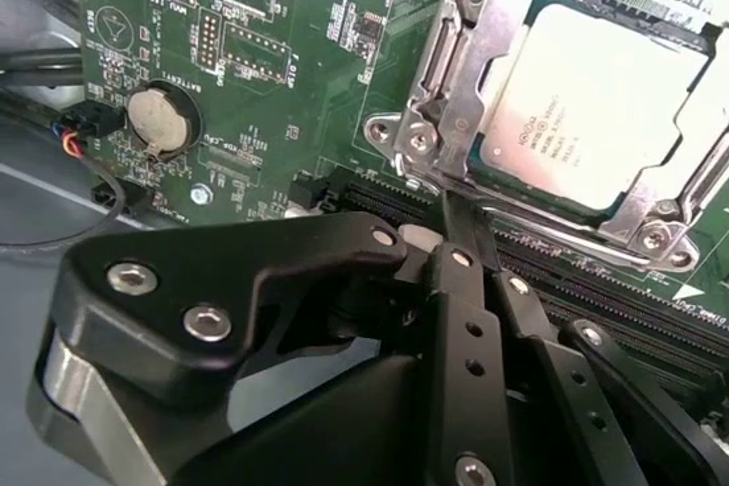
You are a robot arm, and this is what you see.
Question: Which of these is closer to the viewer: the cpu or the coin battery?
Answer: the cpu

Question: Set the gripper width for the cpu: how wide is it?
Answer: around 4.4 cm

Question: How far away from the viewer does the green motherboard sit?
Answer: around 15.3 cm

